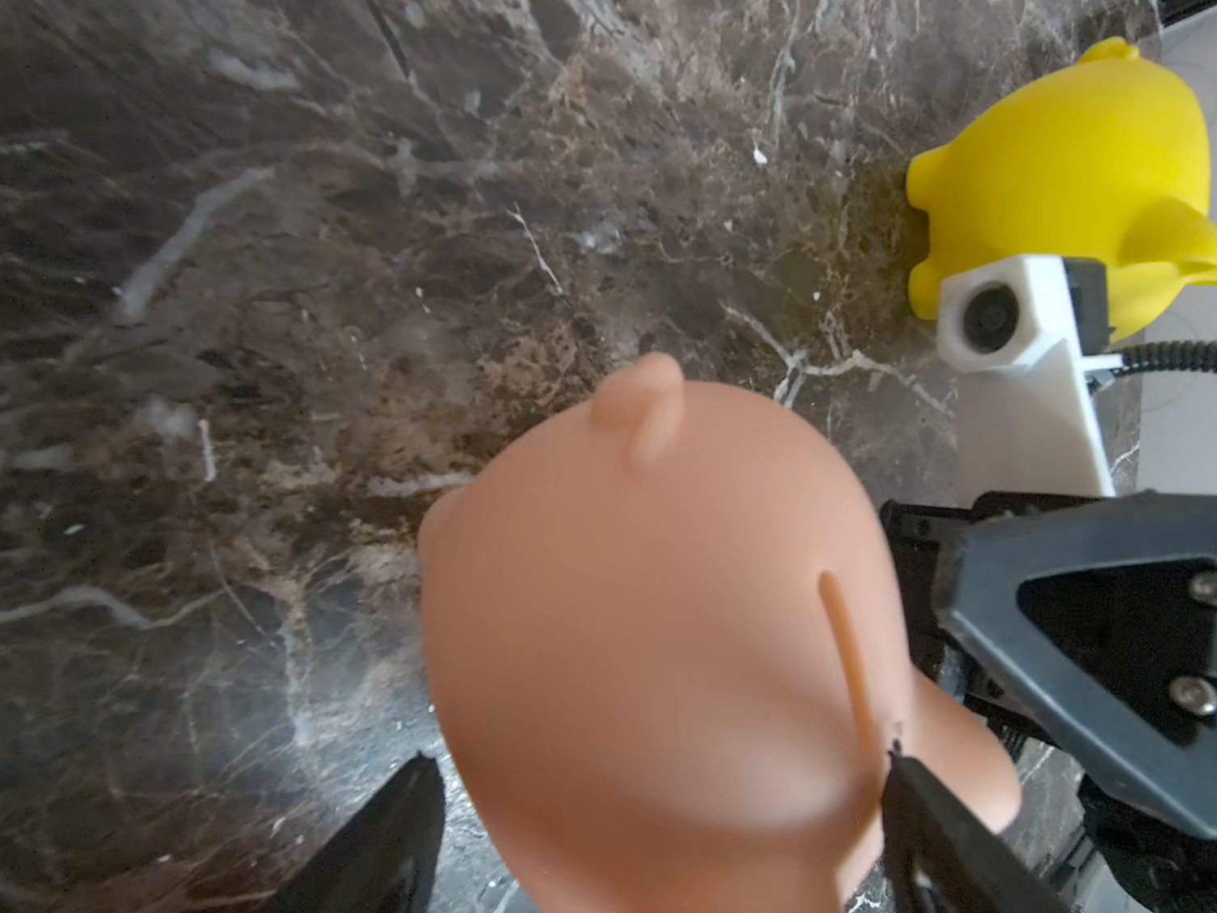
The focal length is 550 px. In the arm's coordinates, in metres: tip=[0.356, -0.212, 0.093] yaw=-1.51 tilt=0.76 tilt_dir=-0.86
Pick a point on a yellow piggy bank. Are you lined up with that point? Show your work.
Yellow piggy bank: at (1075, 173)
Going straight down, the gripper lands at: (659, 788)
Error right in the picture ≈ 0.204 m
Error up in the picture ≈ 0.156 m
Picture right, in the arm's axes = (cos(yaw), sin(yaw)) = (cos(-1.51), sin(-1.51)) = (0.061, -0.998)
Picture up, in the arm's axes = (-sin(yaw), cos(yaw)) = (0.998, 0.061)
Move = error right × picture right + error up × picture up = 0.204 × (0.061, -0.998) + 0.156 × (0.998, 0.061) = (0.168, -0.194) m
Target = tip + move = (0.356, -0.212) + (0.168, -0.194) = (0.524, -0.406) m
Length of the move = √(0.168² + (-0.194)²) = 0.257 m
Lined up (within 0.02 m)? 0.257 ≥ 0.02, so no
